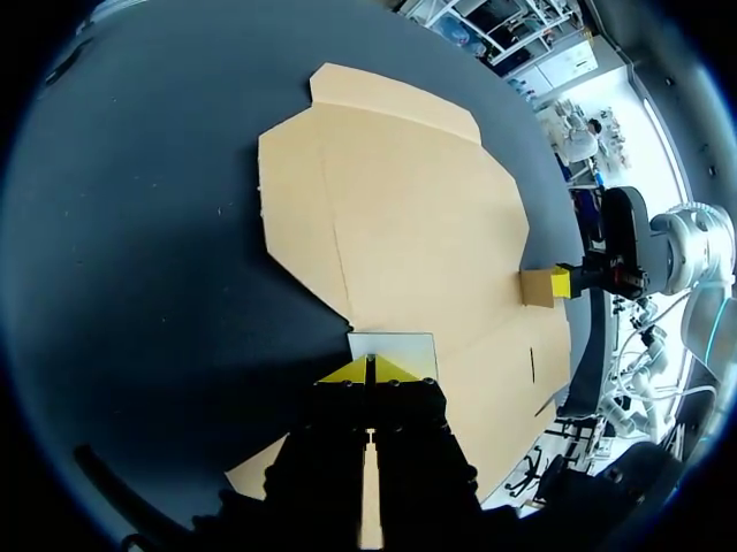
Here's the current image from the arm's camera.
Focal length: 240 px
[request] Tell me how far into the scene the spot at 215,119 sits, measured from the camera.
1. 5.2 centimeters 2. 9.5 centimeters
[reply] 2
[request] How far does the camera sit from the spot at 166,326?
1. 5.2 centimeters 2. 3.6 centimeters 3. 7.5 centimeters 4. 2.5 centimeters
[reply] 3
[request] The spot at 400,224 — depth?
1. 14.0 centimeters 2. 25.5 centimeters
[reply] 1
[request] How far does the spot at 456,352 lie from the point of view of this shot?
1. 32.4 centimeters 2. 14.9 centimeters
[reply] 2
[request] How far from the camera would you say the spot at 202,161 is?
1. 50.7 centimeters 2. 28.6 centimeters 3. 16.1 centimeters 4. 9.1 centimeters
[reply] 4
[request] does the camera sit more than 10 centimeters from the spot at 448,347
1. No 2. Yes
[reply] 2
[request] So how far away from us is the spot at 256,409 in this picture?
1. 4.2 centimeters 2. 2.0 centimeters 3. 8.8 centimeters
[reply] 3
